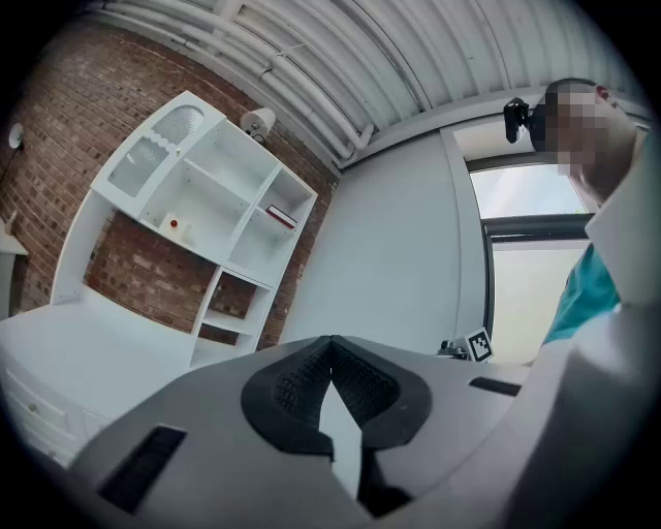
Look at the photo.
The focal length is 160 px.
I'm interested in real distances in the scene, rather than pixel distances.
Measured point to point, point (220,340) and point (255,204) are 83.3 cm apart.
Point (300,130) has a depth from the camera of 116.8 cm.
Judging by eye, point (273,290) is 76.0 cm from the camera.
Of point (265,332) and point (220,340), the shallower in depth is point (220,340).
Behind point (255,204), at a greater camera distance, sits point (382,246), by 17.4 cm.
